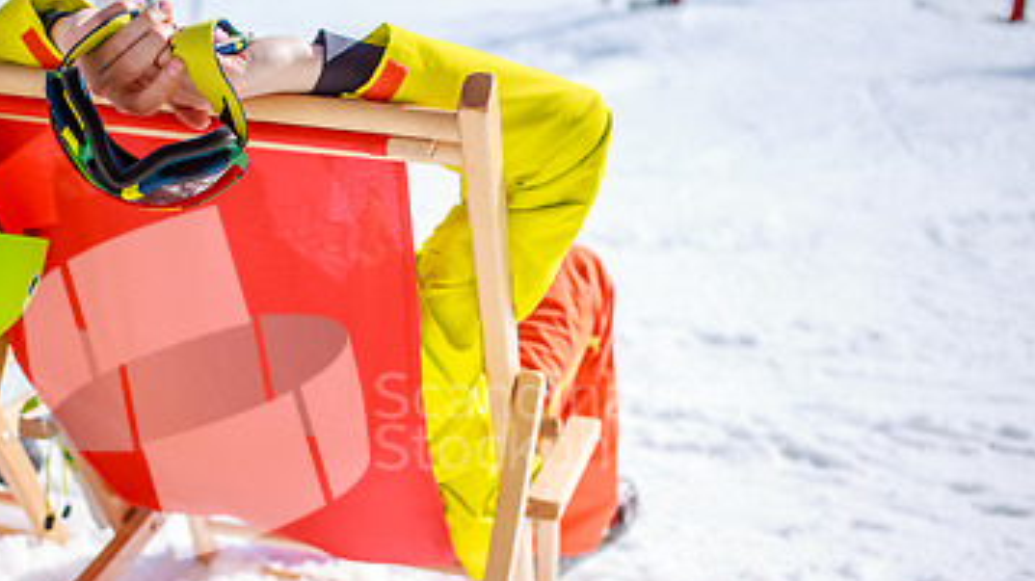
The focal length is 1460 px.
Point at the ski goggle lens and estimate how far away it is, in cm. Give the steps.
Pixel: (169, 160)
Opposite edges: (50, 114), (244, 148)
Span in pixels = sqrt((244 - 50)^2 + (148 - 114)^2) = 197 px
Physical span ≈ 17.3 cm
Distance from the camera = focal length * physical span / span in pixels = 1460 * 17.3 / 197 = 128.2 cm
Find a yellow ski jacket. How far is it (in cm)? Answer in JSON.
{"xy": [446, 270], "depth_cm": 149.7}
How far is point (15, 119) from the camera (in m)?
1.40
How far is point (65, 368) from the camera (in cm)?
159.6
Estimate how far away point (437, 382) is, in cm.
152.8
